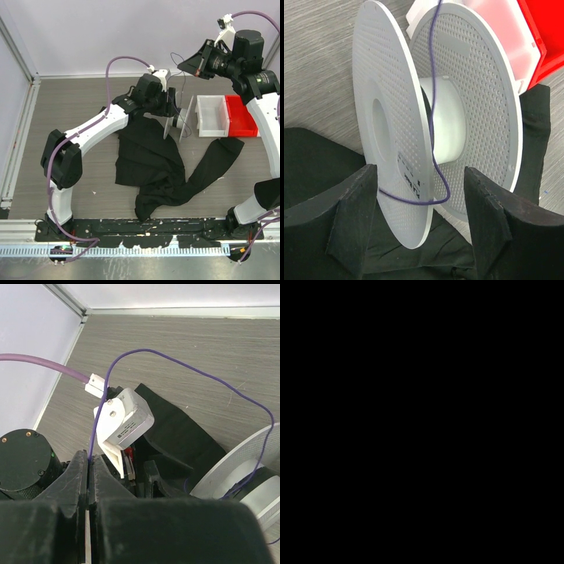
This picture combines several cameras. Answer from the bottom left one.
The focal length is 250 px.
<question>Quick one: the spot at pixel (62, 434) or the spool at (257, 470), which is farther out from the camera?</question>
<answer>The spot at pixel (62, 434) is more distant.</answer>
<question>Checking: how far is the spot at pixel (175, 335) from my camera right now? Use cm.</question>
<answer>Looks like 64.3 cm.</answer>
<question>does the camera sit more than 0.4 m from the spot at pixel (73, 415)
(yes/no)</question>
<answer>yes</answer>
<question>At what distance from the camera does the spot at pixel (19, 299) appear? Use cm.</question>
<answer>72.7 cm or so.</answer>
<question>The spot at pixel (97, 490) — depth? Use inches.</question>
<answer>3.3 in or so.</answer>
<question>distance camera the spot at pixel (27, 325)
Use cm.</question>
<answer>77.0 cm.</answer>
